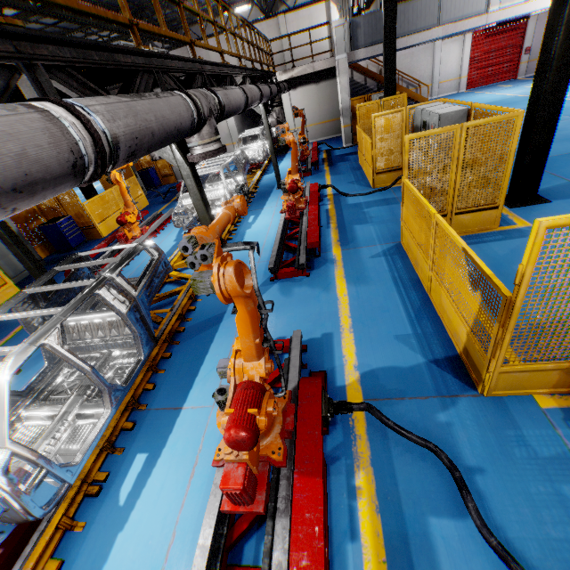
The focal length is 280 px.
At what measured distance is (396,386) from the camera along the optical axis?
3750 millimetres

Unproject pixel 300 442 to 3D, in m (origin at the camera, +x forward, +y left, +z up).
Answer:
(2.83, -0.15, -1.56)

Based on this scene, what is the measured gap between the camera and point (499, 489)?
8.80 feet

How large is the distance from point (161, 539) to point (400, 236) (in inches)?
267

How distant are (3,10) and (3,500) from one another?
18.4m

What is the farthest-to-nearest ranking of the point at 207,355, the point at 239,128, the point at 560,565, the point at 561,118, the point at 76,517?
the point at 239,128 > the point at 561,118 > the point at 207,355 > the point at 76,517 > the point at 560,565

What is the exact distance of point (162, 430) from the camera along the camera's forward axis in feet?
13.0

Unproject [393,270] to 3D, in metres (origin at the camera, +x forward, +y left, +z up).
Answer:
(5.82, -2.21, 0.30)

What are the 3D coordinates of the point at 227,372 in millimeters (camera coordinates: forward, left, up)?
(2996, 604, -922)

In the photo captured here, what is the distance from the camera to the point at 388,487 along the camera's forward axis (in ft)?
9.45

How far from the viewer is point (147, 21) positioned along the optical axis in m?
19.3

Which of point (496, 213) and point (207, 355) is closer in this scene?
point (207, 355)

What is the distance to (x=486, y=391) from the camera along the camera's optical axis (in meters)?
3.34

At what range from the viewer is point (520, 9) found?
41.8 feet

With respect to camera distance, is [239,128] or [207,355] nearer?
[207,355]

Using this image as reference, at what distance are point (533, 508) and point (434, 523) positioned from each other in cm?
88

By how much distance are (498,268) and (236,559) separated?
18.9ft

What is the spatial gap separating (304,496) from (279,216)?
827cm

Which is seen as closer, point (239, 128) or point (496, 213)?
point (496, 213)

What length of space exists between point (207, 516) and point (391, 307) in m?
3.87

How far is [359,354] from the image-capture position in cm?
430

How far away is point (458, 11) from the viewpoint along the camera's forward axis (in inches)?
511

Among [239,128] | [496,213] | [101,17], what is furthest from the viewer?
[239,128]
